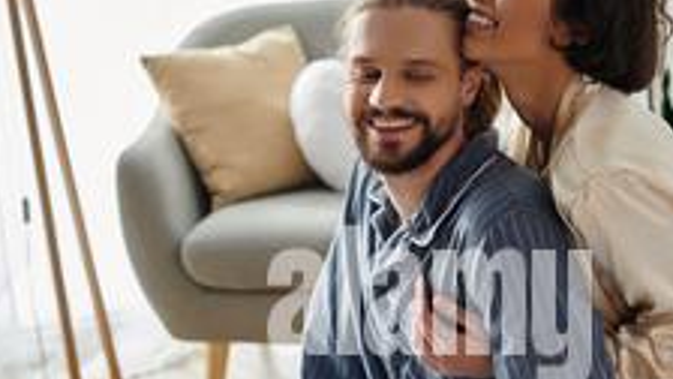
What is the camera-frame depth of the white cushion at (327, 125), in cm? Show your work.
Opposite edges: (315, 60), (335, 191)
Actual size across the view ≈ 27.1 cm
Size in the image = √((335 - 315)² + (191 - 60)²) = 133 px
Focal length ≈ 1960 px
Distance = focal length × actual size / size in the image = 1960 × 27.1 / 133 = 399.4 cm
